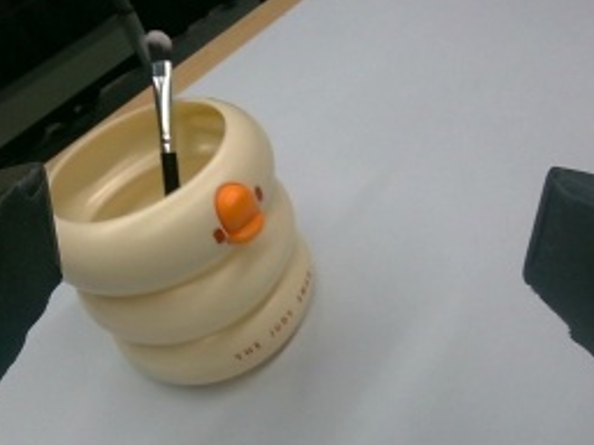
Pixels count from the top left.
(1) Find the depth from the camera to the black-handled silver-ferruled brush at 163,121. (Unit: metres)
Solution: ~0.218 metres
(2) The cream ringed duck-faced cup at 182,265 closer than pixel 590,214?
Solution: no
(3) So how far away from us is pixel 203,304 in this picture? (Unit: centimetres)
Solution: ~18.8 centimetres
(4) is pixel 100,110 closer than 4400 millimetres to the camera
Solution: yes
